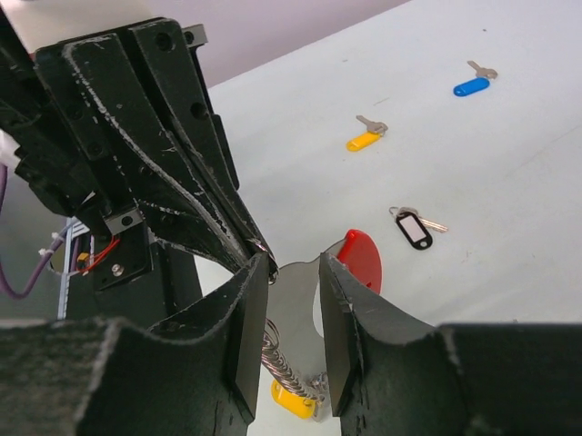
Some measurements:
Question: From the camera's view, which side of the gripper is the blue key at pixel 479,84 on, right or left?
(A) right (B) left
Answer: A

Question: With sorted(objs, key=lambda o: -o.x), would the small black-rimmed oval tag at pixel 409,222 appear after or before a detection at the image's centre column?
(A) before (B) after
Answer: A

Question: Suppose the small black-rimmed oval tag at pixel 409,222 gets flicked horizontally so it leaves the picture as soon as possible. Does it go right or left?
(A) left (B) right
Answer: B

